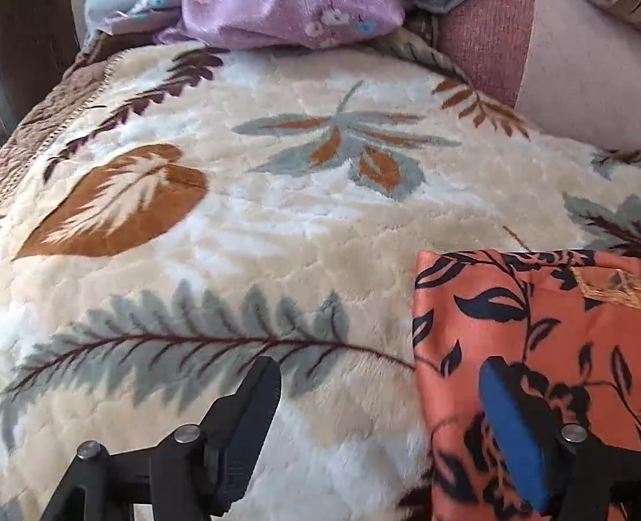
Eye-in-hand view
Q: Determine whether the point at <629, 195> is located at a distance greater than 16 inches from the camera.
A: No.
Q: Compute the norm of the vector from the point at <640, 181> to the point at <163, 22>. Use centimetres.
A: 58.5 centimetres.
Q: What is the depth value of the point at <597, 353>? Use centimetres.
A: 14.6 centimetres.
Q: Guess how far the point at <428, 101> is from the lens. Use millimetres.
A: 311 millimetres.
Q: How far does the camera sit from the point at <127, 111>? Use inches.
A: 11.8 inches.
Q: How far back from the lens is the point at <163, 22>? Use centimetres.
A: 33.5 centimetres.
